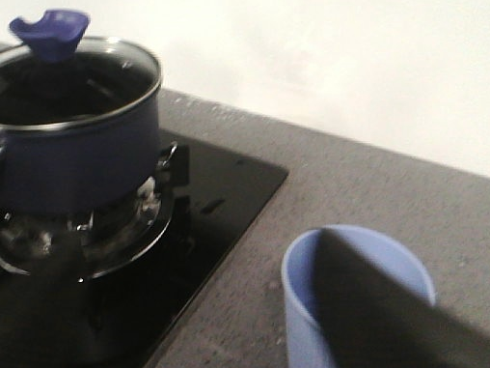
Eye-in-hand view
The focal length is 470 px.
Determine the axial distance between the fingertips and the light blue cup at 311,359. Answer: 0.106 m
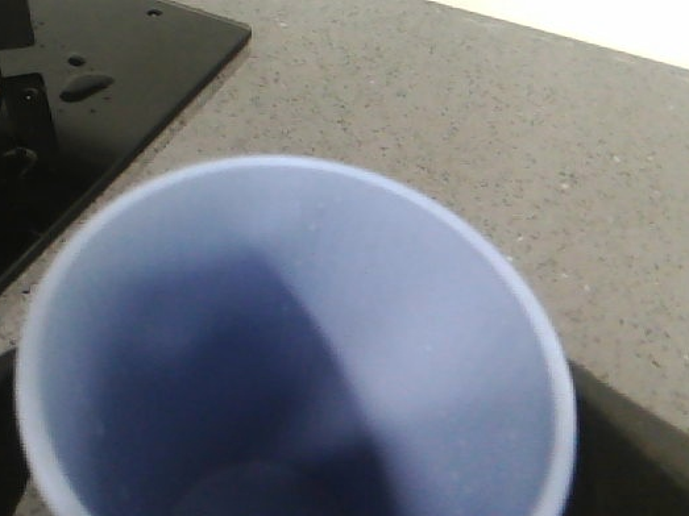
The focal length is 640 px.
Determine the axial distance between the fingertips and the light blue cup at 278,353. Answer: 0.031 m
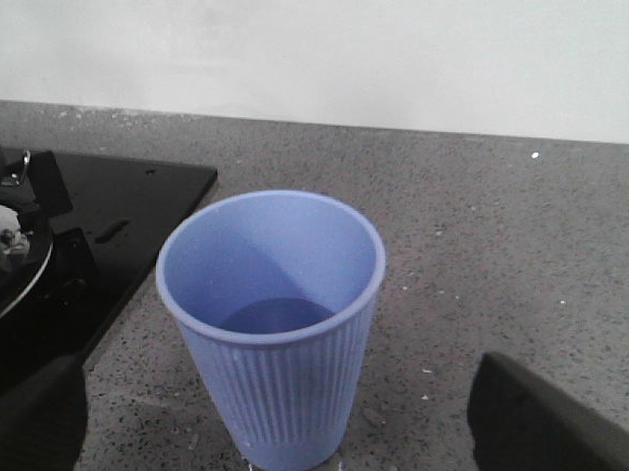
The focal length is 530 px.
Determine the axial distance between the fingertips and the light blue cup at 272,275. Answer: 0.119 m
